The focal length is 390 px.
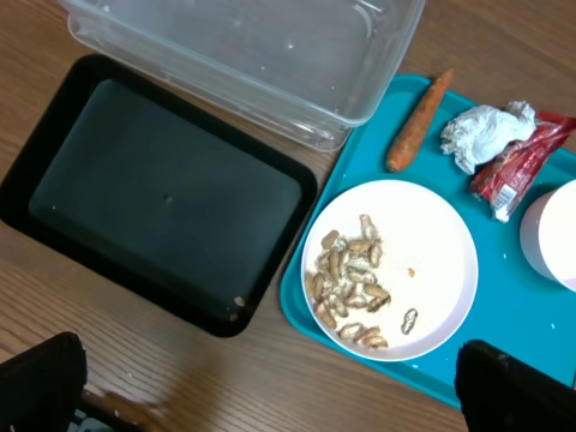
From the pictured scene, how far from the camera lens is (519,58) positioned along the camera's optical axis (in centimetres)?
45.7

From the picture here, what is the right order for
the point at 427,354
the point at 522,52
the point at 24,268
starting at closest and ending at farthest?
1. the point at 24,268
2. the point at 427,354
3. the point at 522,52

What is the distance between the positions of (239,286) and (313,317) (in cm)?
8.5

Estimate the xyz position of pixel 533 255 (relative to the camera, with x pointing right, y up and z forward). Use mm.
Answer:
(257, -41, 416)

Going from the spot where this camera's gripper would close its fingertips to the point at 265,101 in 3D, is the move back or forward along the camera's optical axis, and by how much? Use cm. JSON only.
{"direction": "forward", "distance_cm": 26.7}

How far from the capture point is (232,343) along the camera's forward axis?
0.405 m

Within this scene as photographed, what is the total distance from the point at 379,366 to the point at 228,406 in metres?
0.163

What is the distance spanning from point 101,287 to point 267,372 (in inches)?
7.63

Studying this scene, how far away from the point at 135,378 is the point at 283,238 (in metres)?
0.212

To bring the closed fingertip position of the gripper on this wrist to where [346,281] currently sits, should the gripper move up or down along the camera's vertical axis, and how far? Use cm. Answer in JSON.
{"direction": "down", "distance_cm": 3.4}

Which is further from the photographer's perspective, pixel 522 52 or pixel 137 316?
pixel 522 52

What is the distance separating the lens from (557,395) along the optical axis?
0.068 meters

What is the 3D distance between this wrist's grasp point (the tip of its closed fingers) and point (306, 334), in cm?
31.6

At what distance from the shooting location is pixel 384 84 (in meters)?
0.334

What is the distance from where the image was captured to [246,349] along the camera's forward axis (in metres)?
0.406

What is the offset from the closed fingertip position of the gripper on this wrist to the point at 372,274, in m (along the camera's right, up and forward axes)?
(0.092, -0.026, 0.311)

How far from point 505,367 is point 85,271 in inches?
15.90

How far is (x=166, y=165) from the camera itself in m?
0.405

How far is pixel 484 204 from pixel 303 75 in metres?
0.247

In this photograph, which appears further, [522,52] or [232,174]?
[522,52]

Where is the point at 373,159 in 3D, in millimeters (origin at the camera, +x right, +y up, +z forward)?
(93, 62, 429)

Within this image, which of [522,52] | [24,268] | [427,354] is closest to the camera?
[24,268]

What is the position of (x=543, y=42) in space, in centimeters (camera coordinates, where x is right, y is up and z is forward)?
(29.5, 20.1, 46.1)

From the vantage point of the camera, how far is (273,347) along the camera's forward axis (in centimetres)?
40.9

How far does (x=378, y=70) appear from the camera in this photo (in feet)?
1.240

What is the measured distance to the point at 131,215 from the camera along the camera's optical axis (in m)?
0.399

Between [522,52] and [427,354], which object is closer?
[427,354]
